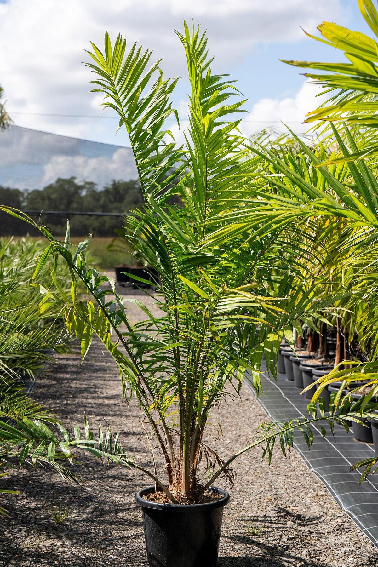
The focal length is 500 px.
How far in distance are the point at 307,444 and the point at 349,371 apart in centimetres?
35

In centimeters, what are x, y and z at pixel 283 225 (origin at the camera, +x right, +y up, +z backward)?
(27, 16, -141)

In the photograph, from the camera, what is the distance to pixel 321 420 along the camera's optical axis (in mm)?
3244

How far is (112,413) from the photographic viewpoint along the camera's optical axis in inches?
138

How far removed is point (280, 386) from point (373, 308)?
8.33 ft

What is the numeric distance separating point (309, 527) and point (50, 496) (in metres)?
1.13

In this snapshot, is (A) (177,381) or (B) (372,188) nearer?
(B) (372,188)

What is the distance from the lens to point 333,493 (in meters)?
2.26

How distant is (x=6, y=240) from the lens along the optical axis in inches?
201

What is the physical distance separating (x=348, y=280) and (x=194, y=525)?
3.37 ft

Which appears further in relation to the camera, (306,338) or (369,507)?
(306,338)

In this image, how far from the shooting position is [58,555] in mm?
1740

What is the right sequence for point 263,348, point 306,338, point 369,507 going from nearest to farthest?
1. point 263,348
2. point 369,507
3. point 306,338

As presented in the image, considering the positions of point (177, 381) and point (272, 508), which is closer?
point (177, 381)

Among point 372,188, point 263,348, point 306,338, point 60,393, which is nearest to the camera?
point 372,188

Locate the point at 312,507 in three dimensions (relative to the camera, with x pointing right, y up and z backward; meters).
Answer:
(0.54, -0.97, -2.16)

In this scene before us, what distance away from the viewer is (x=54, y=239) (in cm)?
149

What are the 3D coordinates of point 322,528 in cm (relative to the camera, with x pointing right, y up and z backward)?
(53, -97, -198)

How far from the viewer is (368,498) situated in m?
2.17

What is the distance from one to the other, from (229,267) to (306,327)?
105 inches

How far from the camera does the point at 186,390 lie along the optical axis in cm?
169

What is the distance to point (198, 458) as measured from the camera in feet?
5.99

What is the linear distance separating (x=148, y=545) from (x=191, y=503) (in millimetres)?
191
